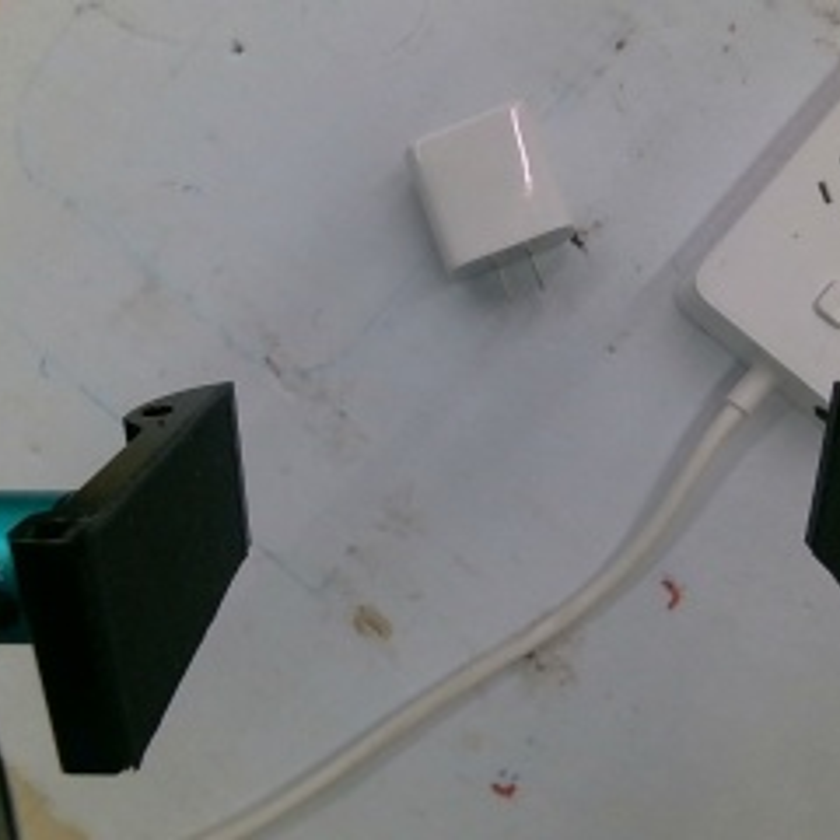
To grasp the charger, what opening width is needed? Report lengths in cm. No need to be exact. Edge to edge, the charger spans 5 cm.
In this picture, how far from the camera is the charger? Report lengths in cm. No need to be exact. The camera's distance to the charger comes out to 26 cm.
